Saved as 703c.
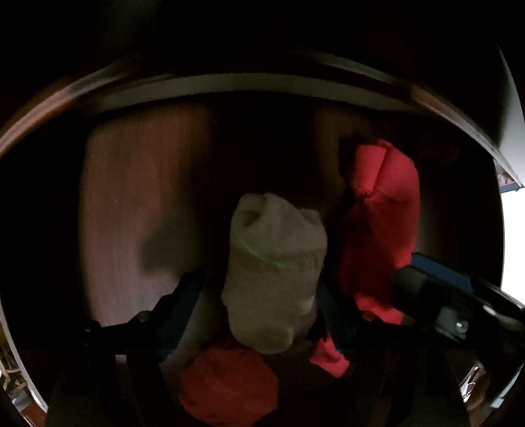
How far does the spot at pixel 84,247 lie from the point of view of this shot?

Around 11.2 centimeters.

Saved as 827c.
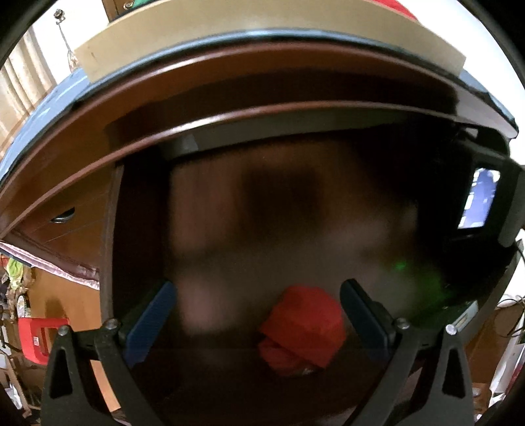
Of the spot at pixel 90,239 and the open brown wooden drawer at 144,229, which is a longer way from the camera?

The spot at pixel 90,239.

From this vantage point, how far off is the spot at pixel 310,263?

Around 17.2 centimeters.

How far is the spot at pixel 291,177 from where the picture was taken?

Around 21.0 centimeters.

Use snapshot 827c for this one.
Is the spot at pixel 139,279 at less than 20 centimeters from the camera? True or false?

True.

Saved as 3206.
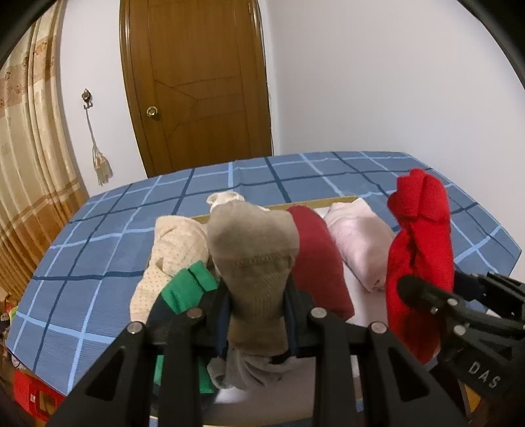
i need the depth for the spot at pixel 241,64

Around 98.8 centimeters.

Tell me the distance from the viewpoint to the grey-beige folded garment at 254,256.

Around 8.8 centimeters.

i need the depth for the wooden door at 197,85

Around 95.8 centimeters.

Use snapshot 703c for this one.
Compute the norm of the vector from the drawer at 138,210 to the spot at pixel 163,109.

Around 8.0 centimeters.

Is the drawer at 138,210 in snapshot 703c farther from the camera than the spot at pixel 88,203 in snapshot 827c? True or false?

False.

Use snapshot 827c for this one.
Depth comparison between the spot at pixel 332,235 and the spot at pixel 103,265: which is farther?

The spot at pixel 332,235.

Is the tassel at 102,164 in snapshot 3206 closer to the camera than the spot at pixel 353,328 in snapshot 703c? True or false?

False.

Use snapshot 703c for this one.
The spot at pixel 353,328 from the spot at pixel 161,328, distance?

Around 8.0 centimeters.

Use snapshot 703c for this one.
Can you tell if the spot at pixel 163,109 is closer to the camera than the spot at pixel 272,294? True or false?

False.

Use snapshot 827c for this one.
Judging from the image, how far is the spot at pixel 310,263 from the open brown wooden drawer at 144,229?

Around 14.9 centimeters.

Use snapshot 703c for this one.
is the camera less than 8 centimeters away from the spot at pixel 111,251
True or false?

False.

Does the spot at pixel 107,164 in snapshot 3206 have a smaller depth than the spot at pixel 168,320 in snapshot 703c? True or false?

False.

